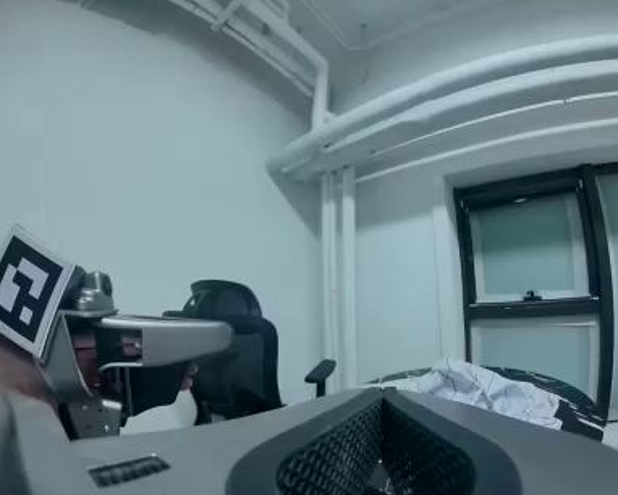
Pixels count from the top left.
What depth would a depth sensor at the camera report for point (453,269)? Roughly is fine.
~1.3 meters
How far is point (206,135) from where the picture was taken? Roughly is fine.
~1.5 meters
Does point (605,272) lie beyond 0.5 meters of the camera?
Yep
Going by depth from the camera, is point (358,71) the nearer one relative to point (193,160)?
Nope
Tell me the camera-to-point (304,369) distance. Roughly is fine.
~1.7 meters
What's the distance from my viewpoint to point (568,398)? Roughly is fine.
~0.4 meters
